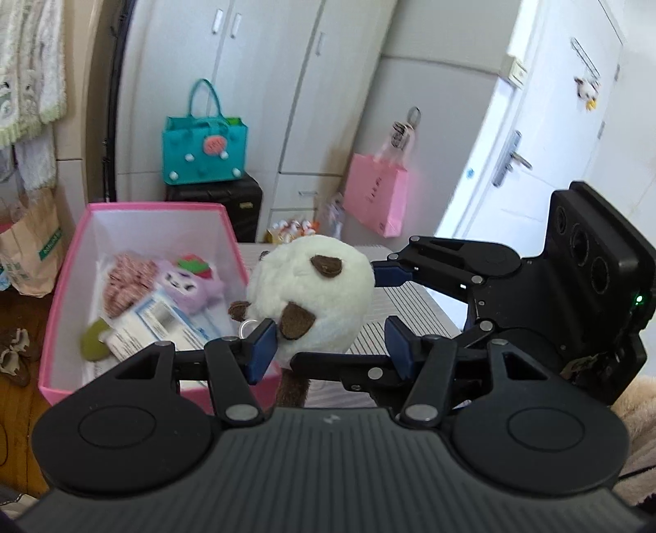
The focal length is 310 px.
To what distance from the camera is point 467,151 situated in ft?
2.888

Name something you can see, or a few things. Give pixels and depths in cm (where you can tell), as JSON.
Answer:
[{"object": "purple plush", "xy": [193, 287], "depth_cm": 35.2}, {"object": "pink knitted toy", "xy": [127, 283], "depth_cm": 33.9}, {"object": "black suitcase", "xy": [230, 201]}, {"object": "paper card", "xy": [164, 324], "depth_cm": 28.8}, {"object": "teal bag", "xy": [205, 152], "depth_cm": 90.5}, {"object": "pink paper bag", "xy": [375, 197], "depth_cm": 118.7}]

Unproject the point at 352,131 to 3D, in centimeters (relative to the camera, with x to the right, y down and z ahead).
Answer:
(10.4, -57.6, 137.7)

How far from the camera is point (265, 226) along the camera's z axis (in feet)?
4.808

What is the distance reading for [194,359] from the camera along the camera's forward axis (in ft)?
0.304

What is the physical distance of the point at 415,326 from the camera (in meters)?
0.496

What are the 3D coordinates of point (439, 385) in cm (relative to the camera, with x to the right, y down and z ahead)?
(2.7, 3.3, 6.8)

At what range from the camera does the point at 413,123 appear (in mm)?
1091

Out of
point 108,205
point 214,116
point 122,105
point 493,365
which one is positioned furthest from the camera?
point 214,116

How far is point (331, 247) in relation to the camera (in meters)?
0.175

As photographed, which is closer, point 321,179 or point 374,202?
point 374,202

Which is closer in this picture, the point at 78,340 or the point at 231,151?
the point at 78,340

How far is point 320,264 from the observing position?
15.8cm

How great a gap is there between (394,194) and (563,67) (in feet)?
2.946

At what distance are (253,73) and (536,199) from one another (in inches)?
50.94

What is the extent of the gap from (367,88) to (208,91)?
71.3cm

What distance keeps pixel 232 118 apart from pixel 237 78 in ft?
0.525

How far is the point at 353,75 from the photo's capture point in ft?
3.919
